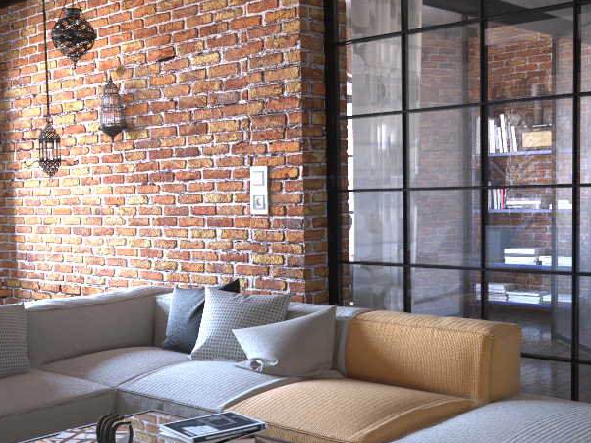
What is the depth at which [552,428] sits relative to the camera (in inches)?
113

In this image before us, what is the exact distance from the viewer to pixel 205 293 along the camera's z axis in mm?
4368

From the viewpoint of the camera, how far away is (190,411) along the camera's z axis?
3407 mm

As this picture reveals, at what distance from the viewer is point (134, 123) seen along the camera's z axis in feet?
17.6

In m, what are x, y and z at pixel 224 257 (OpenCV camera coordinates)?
(-0.40, 0.20, 4.88)

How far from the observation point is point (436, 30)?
417 cm

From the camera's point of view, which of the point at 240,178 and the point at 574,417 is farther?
the point at 240,178

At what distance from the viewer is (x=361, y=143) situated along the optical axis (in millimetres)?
4474

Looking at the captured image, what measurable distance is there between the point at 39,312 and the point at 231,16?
1.88m

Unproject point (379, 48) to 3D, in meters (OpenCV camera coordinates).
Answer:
(0.41, -0.85, 4.38)

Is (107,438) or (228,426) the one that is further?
(228,426)

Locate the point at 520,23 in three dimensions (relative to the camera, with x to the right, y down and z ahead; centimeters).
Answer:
(97, -86, 389)

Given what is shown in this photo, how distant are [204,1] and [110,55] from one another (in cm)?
90

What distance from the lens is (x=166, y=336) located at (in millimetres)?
4416

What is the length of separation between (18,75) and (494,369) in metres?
4.23

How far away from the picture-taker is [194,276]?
5046mm

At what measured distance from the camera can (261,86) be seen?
464 cm

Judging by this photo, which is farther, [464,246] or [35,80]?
[35,80]

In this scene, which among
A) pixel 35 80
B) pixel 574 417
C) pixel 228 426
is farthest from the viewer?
pixel 35 80

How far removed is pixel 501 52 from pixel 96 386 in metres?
2.31

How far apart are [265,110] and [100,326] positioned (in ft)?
4.68

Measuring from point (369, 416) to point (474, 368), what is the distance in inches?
23.0

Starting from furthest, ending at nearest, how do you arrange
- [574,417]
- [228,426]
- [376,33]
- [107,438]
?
1. [376,33]
2. [574,417]
3. [228,426]
4. [107,438]
